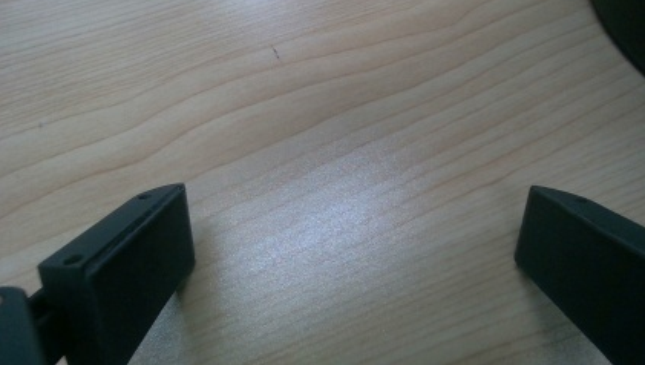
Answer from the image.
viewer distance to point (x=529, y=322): 3.7 inches
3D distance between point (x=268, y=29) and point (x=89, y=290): 4.7 inches
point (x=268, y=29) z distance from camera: 5.5 inches
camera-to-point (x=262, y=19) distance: 5.6 inches
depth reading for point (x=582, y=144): 4.6 inches
